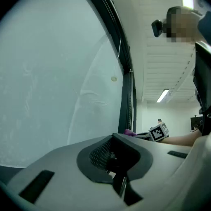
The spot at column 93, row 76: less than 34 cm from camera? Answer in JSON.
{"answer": true}
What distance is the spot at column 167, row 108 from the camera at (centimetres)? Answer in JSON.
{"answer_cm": 265.8}
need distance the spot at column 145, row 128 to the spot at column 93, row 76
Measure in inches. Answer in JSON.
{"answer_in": 135.2}
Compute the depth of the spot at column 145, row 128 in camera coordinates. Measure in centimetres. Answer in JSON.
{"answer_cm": 266.3}
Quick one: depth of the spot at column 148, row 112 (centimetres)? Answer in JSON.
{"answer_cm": 296.8}
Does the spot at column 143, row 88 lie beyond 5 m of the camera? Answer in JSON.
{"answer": false}
